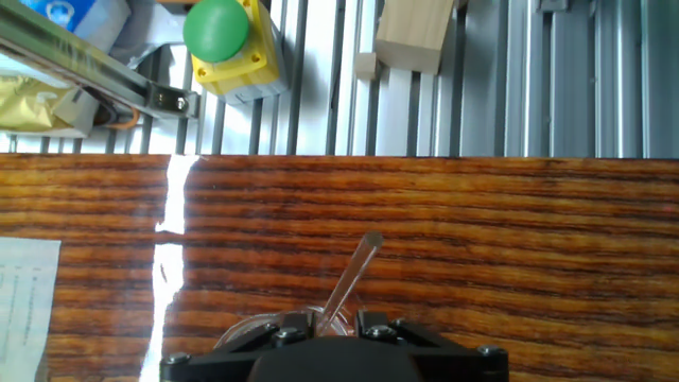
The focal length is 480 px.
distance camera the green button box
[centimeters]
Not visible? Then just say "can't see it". 41.0 cm.
